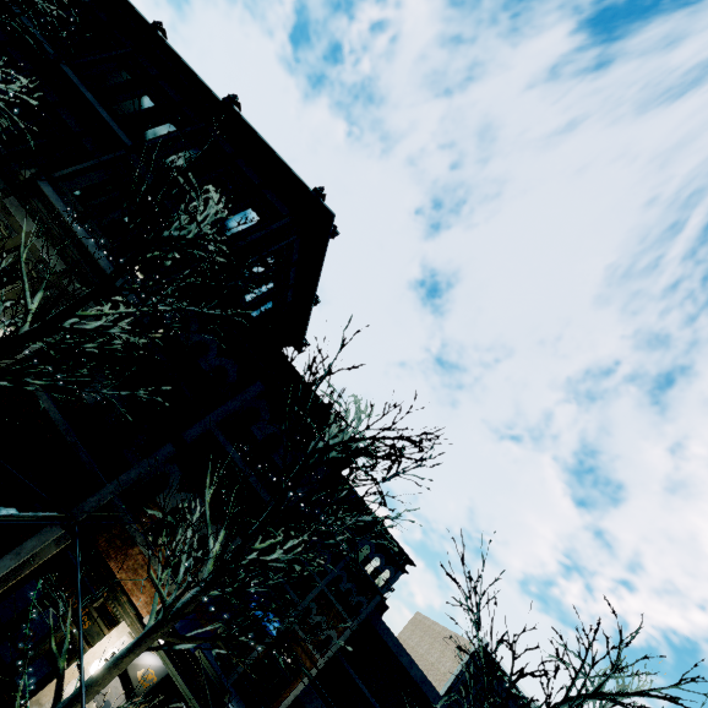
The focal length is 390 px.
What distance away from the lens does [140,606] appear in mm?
8975

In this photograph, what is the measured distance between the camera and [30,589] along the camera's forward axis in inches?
500

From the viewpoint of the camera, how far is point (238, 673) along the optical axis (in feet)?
66.6

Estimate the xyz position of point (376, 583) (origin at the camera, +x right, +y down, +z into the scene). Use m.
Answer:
(1.45, 14.77, 25.35)

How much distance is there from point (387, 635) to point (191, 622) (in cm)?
2196

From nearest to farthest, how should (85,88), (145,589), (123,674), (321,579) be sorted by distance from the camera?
(145,589) < (123,674) < (85,88) < (321,579)

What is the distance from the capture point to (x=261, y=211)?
1355 centimetres

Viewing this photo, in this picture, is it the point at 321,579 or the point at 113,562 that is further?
the point at 321,579

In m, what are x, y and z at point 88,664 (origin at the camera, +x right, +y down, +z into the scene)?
(-5.65, 6.60, 8.42)

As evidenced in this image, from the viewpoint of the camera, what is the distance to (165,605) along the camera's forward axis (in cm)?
635

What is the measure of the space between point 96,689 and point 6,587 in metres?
4.51

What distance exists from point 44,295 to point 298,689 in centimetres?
2396

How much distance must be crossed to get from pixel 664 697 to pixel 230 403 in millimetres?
10152

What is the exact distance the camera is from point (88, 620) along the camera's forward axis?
8.86 metres

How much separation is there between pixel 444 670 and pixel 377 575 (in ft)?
39.8

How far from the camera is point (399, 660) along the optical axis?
2583 centimetres

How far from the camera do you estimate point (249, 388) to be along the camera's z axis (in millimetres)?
11259

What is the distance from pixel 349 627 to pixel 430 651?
15.7m

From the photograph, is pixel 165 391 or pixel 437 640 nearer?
pixel 165 391

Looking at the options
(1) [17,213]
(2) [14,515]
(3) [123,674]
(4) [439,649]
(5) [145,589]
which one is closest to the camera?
(2) [14,515]

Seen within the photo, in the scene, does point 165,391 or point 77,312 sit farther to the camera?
point 165,391

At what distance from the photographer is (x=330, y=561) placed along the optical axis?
25.1 metres

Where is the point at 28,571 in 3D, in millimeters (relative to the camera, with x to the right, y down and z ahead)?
(-7297, 4868, 8865)
